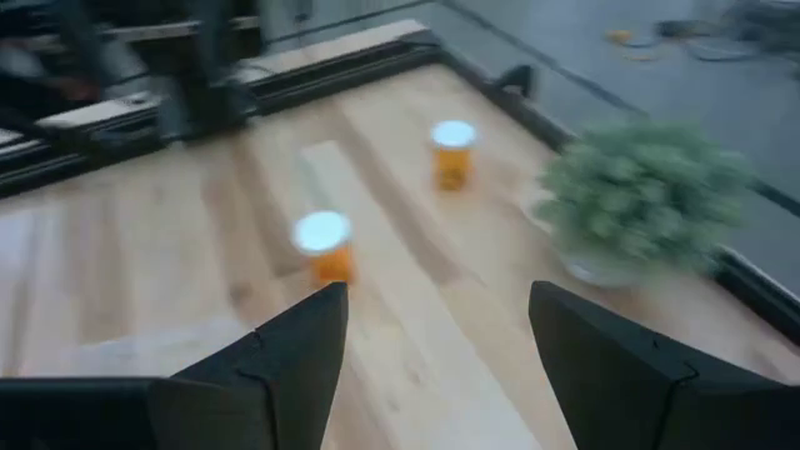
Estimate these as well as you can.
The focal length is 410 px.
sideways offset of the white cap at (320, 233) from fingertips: 8 centimeters to the left
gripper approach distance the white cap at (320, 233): 22 centimeters
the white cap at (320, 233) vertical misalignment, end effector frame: 7 centimeters down
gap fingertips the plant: 23 centimeters
